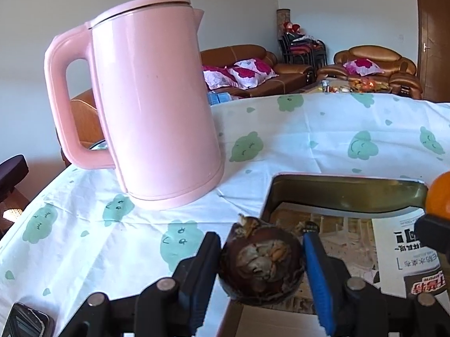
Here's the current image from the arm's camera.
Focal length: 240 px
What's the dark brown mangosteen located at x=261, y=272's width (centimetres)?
Approx. 3.8 cm
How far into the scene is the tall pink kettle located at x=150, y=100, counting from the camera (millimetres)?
Approx. 212 mm
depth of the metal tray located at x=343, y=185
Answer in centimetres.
Approx. 21.2 cm
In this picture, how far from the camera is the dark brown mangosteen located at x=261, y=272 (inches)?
Approx. 3.8 in
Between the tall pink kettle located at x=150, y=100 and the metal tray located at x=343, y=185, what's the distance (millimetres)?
Approx. 203 mm
